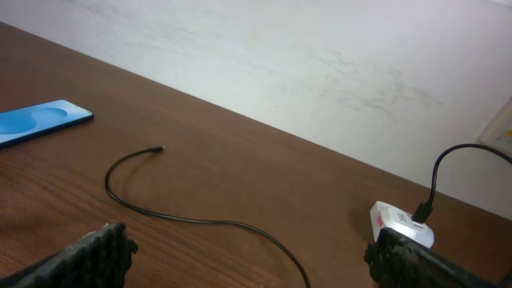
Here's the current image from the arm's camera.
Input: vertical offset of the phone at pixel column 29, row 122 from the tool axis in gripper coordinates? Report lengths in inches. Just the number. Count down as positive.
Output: 2.3
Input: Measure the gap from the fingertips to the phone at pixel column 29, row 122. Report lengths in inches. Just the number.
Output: 17.2
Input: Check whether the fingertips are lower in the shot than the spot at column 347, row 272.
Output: no
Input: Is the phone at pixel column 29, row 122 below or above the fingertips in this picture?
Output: above
